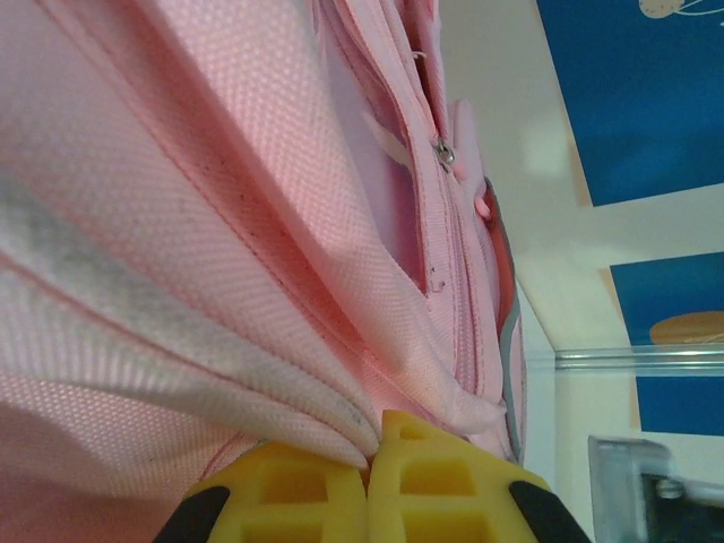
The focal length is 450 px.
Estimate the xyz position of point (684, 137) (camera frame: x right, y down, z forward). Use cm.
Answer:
(32.4, -13.4, 44.2)

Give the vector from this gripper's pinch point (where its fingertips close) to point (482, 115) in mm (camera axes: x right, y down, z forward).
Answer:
(127, -201, 381)

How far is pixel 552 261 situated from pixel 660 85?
11.18 inches

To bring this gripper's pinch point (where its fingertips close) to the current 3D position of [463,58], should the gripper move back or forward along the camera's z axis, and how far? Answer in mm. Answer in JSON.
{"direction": "forward", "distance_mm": 334}

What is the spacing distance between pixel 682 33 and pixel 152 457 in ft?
1.58

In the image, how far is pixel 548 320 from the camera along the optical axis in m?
0.77

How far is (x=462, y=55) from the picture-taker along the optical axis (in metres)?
0.43

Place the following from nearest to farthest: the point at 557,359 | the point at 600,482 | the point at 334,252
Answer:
1. the point at 334,252
2. the point at 600,482
3. the point at 557,359

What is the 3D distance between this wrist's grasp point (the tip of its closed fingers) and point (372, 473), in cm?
2.7

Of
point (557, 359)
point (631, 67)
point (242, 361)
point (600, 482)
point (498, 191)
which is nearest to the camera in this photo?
point (242, 361)

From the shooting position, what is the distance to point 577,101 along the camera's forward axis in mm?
438

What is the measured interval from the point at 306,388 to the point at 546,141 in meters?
0.49

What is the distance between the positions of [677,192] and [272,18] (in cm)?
57.2

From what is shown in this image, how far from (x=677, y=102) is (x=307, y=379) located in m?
0.50

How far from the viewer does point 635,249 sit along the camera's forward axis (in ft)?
1.92

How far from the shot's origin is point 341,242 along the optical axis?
0.08 metres

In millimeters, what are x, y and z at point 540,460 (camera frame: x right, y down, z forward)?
(261, 280, 650)

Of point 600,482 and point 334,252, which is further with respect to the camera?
point 600,482

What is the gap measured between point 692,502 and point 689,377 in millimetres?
758

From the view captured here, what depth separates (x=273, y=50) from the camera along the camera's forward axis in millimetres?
64

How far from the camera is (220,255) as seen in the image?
61mm

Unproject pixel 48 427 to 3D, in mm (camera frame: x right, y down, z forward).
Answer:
(-45, 22, 63)

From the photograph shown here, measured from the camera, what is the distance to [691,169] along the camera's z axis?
470 mm

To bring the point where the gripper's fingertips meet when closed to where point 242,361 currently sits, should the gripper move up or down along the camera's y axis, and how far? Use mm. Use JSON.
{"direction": "up", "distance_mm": 23}

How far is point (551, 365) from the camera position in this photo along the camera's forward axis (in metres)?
0.80

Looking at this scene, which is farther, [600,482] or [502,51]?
[502,51]

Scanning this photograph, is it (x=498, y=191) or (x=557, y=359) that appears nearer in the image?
(x=498, y=191)
